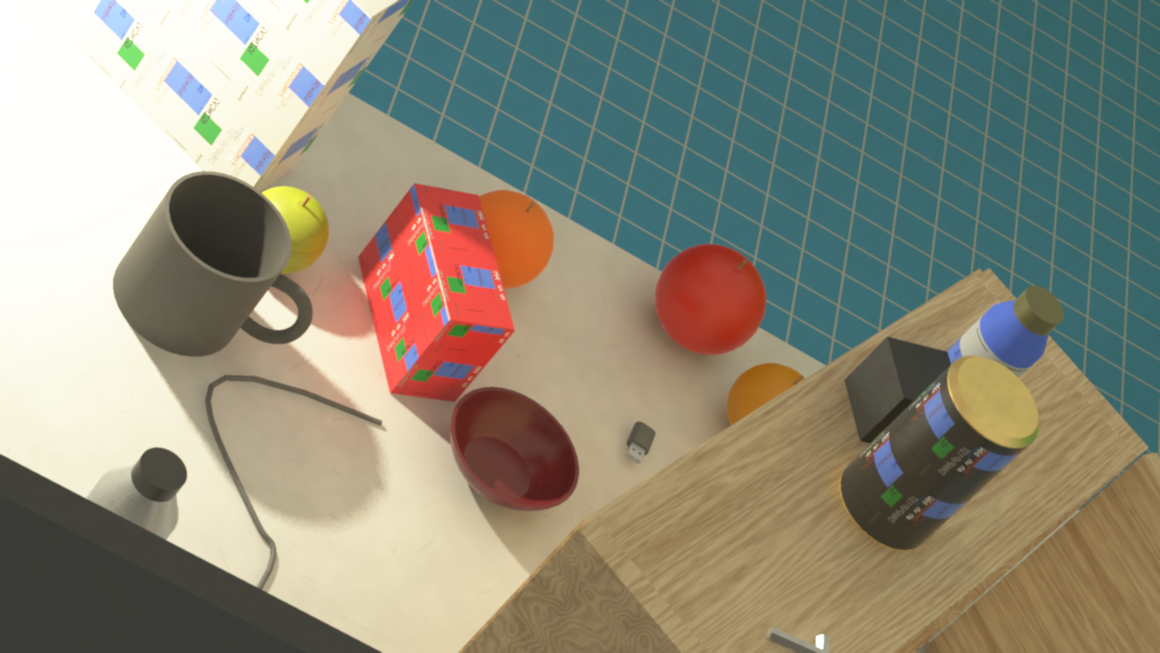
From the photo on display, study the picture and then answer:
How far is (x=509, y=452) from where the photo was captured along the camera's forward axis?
201.0 centimetres

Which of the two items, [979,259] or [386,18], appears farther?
[979,259]

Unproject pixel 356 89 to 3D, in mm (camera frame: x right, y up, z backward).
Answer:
(-244, 260, -3145)

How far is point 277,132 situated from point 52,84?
0.538 feet

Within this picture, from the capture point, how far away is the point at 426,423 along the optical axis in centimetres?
199.0

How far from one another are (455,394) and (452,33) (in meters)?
1.341

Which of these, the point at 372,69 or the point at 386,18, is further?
the point at 372,69

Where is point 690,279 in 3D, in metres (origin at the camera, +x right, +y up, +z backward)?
(0.082, 0.035, -2.134)

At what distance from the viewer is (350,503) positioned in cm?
190.8

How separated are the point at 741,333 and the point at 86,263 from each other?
0.508 meters

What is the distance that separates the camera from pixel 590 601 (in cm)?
163.7

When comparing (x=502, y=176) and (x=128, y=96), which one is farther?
(x=502, y=176)

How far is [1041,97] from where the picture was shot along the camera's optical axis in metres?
3.870

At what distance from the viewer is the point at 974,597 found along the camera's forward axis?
6.775ft

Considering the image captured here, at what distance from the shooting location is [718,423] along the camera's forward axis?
215.0cm

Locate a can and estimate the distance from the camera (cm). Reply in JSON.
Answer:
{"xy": [939, 452], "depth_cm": 169.3}

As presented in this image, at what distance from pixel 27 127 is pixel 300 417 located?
27.5cm

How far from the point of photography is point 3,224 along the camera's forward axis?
1897mm
